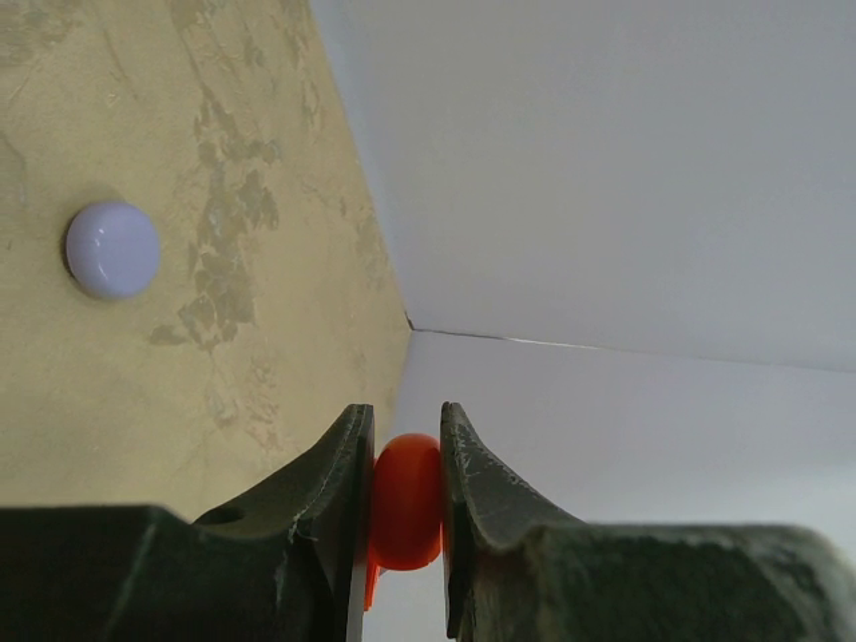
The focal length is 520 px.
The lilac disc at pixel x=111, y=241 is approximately 4 centimeters in width.
